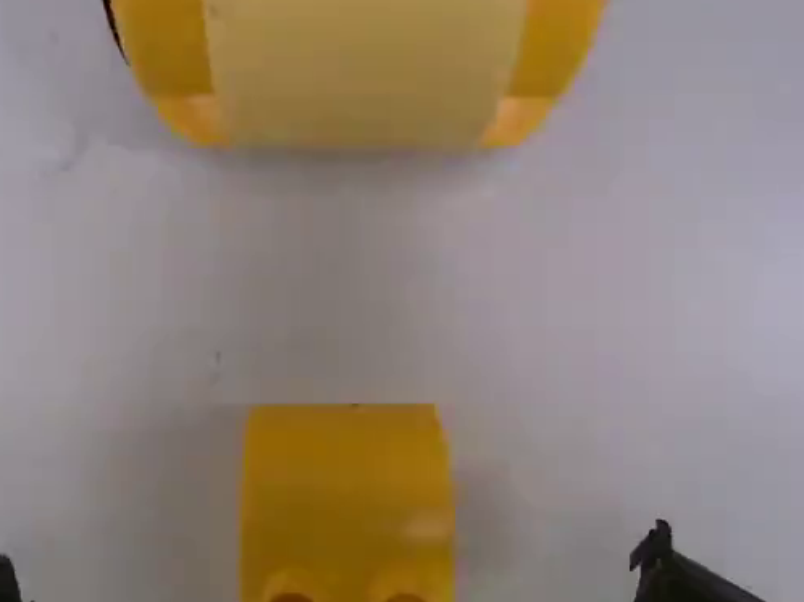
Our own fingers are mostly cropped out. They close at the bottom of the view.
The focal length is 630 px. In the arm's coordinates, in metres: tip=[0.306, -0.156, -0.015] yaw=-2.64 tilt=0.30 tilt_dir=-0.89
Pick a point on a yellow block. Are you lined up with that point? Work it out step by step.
Yellow block: at (346, 522)
Spot straight below the gripper: (330, 586)
Offset right in the image ≈ 0.002 m
Offset up in the image ≈ 0.015 m
Image right, in the arm's axes = (cos(yaw), sin(yaw)) = (cos(-2.64), sin(-2.64)) = (-0.877, -0.481)
Image up, in the arm's axes = (-sin(yaw), cos(yaw)) = (0.481, -0.877)
Move = offset right × image right + offset up × image up = 0.002 × (-0.877, -0.481) + 0.015 × (0.481, -0.877) = (0.005, -0.014) m
Goal = tip + move = (0.306, -0.156) + (0.005, -0.014) = (0.311, -0.170) m
Distance to move = √(0.005² + (-0.014)²) = 0.015 m
Lined up (within 0.02 m)? 0.015 < 0.02, so yes
